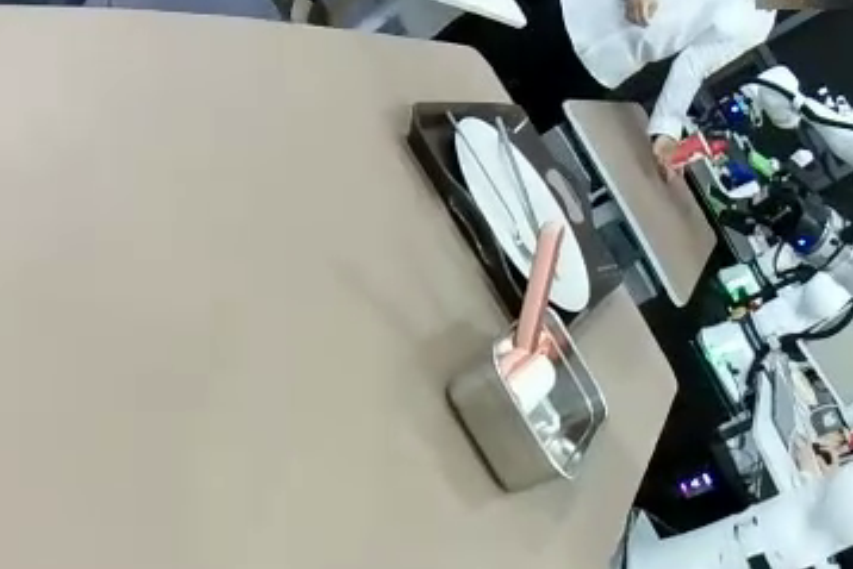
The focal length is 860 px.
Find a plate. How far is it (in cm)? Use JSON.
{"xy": [477, 141], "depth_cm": 96.0}
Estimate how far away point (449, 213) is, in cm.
85.7
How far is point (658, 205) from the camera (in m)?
2.497
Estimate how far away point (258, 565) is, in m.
0.448
